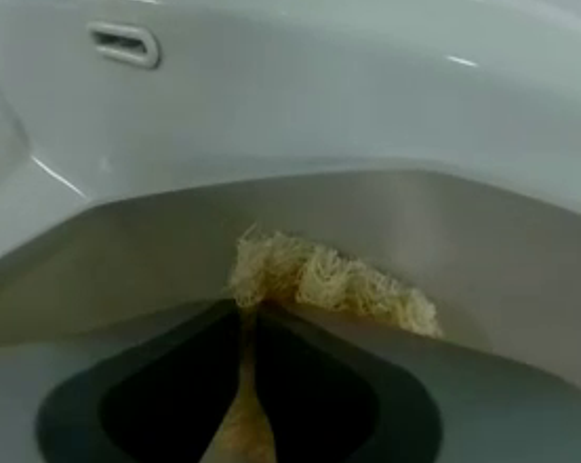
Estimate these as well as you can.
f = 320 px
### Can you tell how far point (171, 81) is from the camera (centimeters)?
11.9

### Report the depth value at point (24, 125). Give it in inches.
8.2

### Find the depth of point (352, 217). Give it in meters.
0.119

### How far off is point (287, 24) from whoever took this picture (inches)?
3.4

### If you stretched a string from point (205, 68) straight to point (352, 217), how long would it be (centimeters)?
8.0

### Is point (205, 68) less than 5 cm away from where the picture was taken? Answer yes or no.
no

